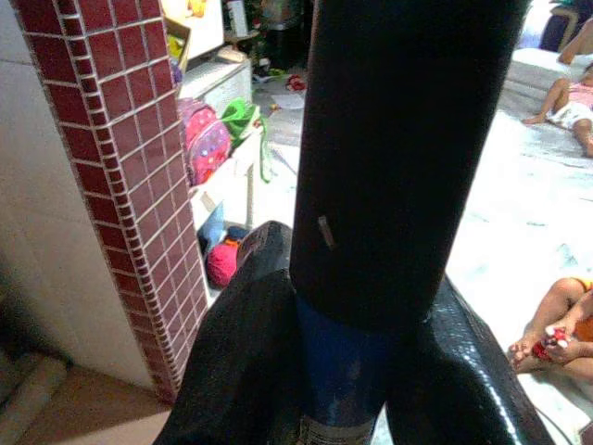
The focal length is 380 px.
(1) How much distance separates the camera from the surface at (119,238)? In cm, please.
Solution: roughly 57.7 cm
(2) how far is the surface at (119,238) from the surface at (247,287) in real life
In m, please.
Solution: roughly 0.575 m
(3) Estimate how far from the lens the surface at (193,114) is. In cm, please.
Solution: roughly 87.2 cm
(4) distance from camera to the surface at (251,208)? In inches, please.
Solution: roughly 48.6 in
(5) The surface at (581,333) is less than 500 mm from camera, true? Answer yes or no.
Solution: no
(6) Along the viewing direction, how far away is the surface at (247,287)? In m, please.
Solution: roughly 0.065 m
